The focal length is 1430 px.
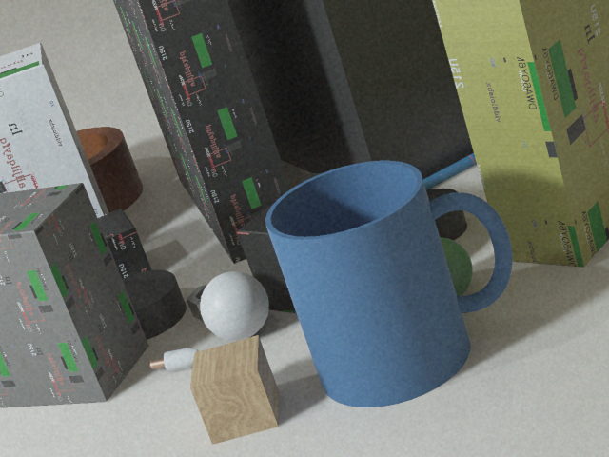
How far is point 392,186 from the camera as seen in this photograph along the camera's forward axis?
80.7 centimetres

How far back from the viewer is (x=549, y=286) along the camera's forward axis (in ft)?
2.76

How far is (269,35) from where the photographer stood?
1054 mm

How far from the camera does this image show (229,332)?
0.88m

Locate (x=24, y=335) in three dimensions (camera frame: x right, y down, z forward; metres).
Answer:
(-0.170, 0.065, 0.873)

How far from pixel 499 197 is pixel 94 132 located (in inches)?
17.57

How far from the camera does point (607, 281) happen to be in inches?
32.57

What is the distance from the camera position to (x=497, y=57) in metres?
0.81

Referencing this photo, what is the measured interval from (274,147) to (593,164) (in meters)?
0.23

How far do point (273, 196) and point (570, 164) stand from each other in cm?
23.9

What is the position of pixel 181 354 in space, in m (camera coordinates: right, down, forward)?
(-0.075, 0.077, 0.880)

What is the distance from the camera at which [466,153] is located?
103.5cm

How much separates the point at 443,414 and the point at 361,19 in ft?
1.05

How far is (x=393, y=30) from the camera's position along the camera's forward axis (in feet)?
3.22

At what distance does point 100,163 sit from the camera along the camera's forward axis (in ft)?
3.71

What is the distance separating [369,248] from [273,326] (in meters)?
0.18

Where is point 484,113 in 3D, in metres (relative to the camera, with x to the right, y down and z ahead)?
(0.105, -0.067, 0.835)

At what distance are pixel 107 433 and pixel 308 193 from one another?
7.33 inches
